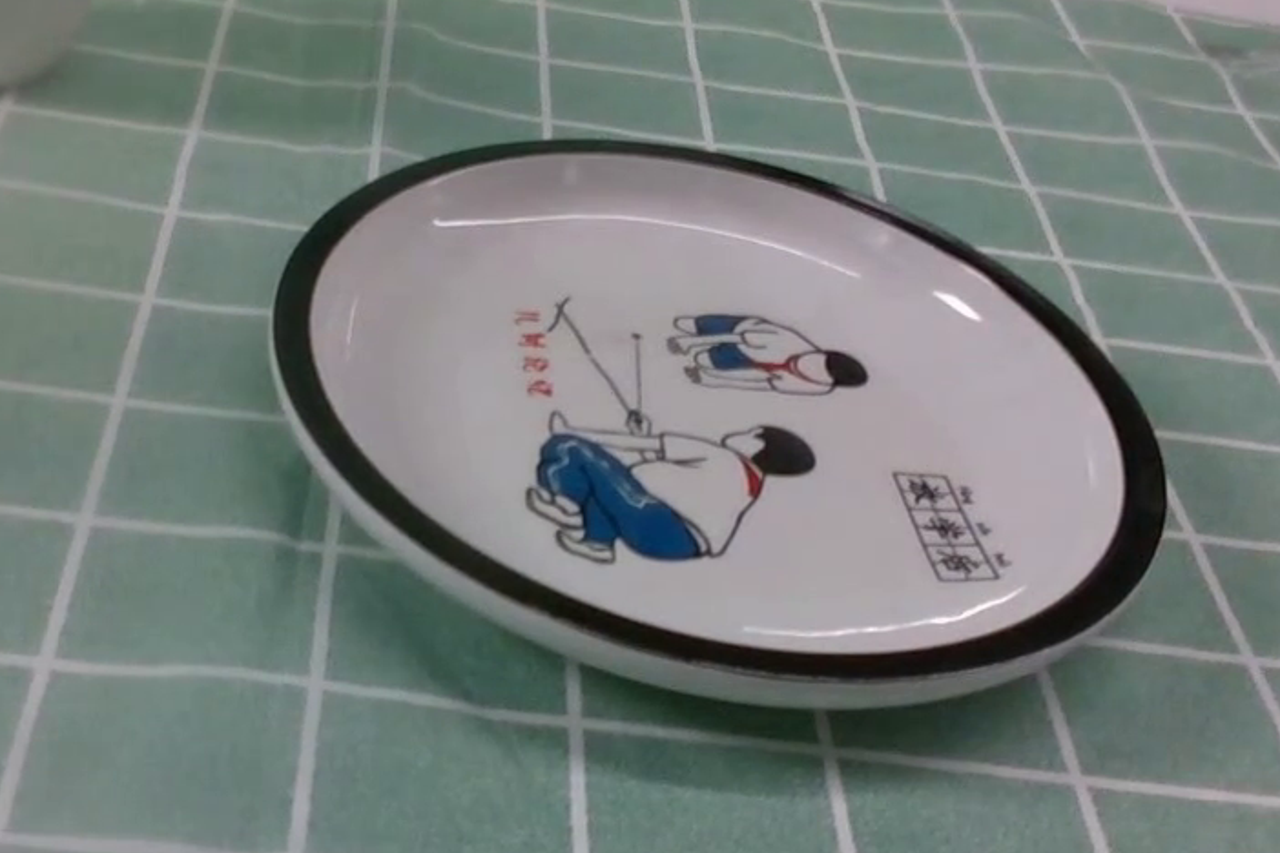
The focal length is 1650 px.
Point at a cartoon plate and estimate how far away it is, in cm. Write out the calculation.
Location: (693, 411)
Opposite edges: (275, 309), (1156, 544)
Size in pixels = √((1156 − 275)² + (544 − 309)²) = 912 px
Actual size ≈ 18.8 cm
Depth = focal length × actual size / size in pixels = 1650 × 18.8 / 912 = 34.0 cm
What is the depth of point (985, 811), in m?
0.31
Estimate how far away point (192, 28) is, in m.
0.48
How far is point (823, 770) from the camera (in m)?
0.31
